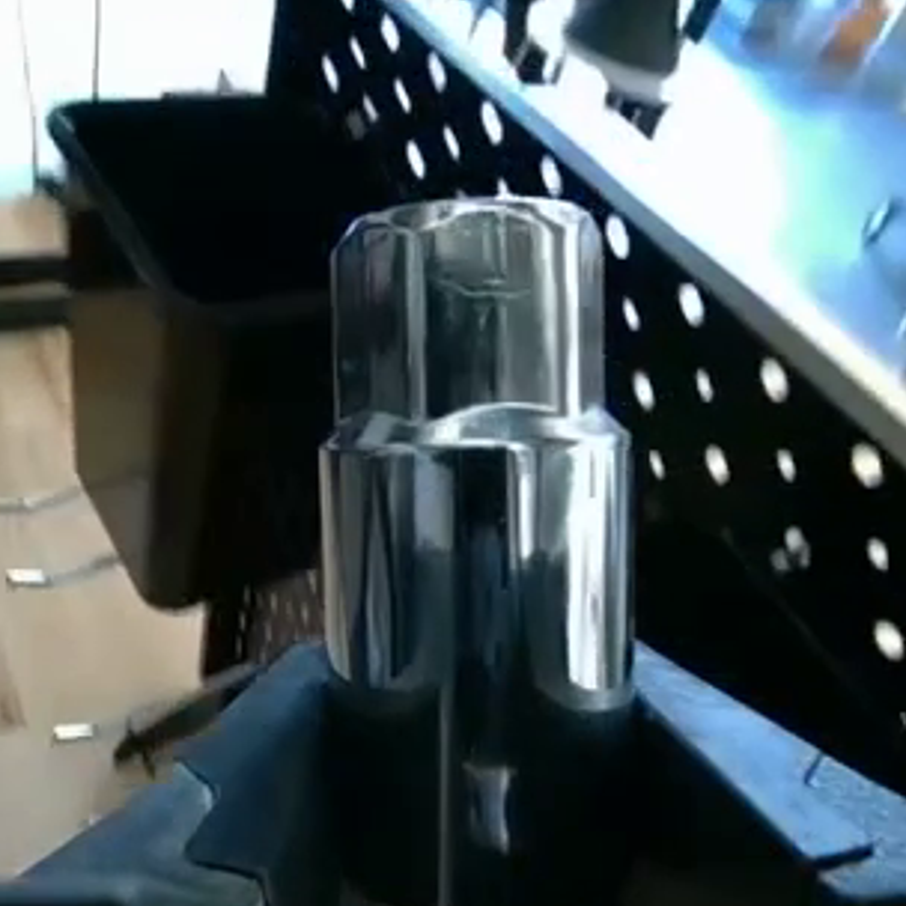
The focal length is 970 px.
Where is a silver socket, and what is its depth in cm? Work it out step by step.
Position in the image: (475, 484)
Edges: (324, 561), (631, 557)
Size in pixels = sqrt((631 - 324)^2 + (561 - 557)^2) = 307 px
True size: about 2.7 cm
Depth = focal length * true size / size in pixels = 970 * 2.7 / 307 = 8.5 cm
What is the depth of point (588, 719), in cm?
8.2
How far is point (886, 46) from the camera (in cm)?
319.0
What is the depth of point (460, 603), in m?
0.079
